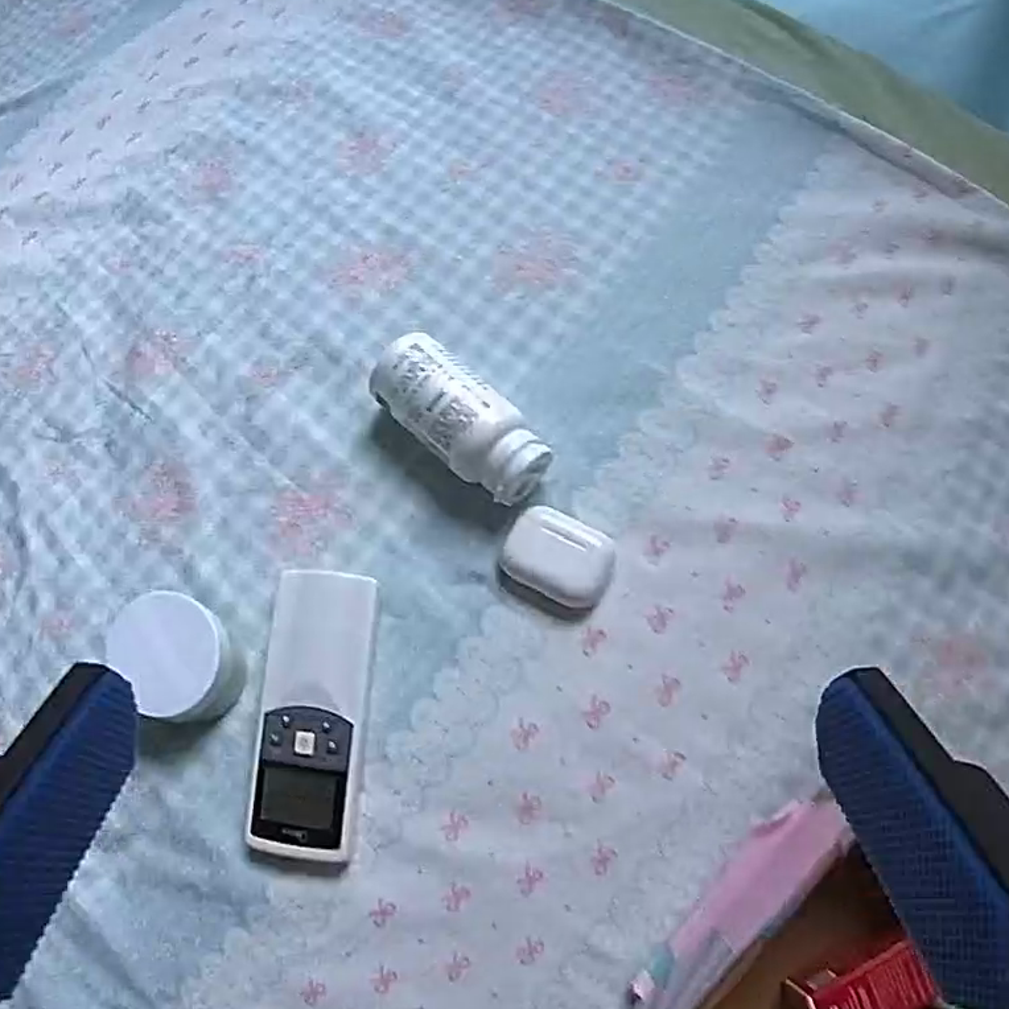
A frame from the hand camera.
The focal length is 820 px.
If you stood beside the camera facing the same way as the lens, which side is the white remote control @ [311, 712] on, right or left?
left
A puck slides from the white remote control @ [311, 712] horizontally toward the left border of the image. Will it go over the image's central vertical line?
no
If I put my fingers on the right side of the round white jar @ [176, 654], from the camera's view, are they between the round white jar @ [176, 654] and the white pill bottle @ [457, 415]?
yes
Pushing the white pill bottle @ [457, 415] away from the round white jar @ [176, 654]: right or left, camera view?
right
